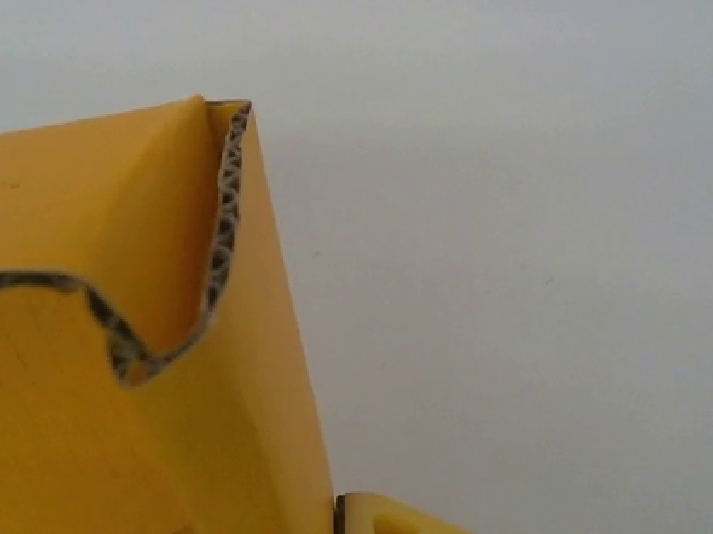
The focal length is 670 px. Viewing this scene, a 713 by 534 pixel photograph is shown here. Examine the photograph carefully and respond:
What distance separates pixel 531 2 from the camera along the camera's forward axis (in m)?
0.269

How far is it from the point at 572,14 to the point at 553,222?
9.5 cm

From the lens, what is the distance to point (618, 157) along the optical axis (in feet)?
0.760

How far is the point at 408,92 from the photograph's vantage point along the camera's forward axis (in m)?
0.253

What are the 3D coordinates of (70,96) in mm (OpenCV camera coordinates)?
(-117, -70, 265)

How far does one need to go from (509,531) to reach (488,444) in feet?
0.076

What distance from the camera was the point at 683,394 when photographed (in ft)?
0.626

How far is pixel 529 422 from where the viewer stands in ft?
0.622

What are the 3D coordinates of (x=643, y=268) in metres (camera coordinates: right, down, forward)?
(0.089, 0.001, 0.211)

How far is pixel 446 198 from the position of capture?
0.753 feet

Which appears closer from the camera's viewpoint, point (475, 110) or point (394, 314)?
point (394, 314)

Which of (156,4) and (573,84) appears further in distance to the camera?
(156,4)

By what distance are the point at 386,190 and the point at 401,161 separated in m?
0.013

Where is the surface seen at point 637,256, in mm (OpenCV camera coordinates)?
(87, -3, 214)

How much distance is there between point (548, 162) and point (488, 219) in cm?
3.1

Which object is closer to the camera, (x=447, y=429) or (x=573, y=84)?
(x=447, y=429)

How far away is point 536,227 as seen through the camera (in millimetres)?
222

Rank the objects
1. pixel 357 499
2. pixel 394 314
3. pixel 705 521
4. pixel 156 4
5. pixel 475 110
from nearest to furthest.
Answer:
pixel 357 499 → pixel 705 521 → pixel 394 314 → pixel 475 110 → pixel 156 4

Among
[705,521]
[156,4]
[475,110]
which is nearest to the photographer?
[705,521]

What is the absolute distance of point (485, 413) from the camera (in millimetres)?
192

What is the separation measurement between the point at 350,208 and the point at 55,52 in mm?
153

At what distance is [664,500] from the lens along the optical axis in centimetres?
17.7

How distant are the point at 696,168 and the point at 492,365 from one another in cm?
9.9
